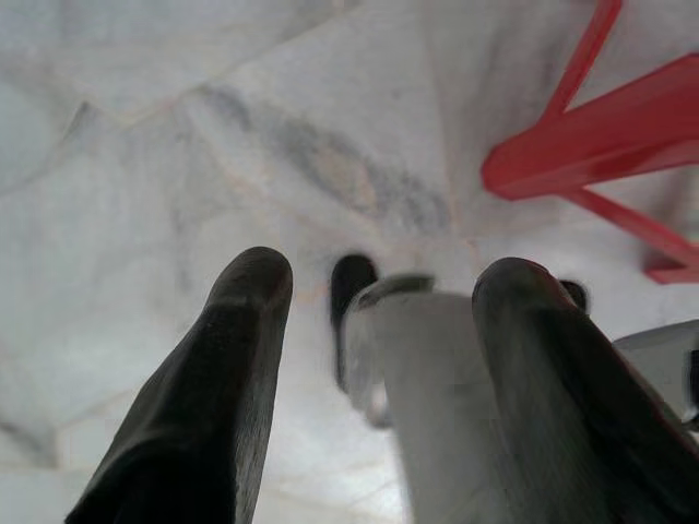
Query: Would you say point (351,438) or point (261,294) is farther from the camera?
Options: point (351,438) | point (261,294)
Result: point (351,438)
Query: I'm wondering how far point (538,123) is from point (351,438).
Options: 31 cm | 49 cm | 19 cm | 79 cm
Result: 49 cm
Query: I want to know how far point (131,27) is from the camera.
Options: 220 cm | 59 cm | 114 cm
Result: 59 cm
Query: Does the gap between the lens and point (538,123) exceed 90 cm?
Options: No | Yes
Result: No
Query: Estimate how far from the lens point (118,39) is.
Options: 59 cm | 13 cm | 6 cm | 28 cm
Result: 59 cm
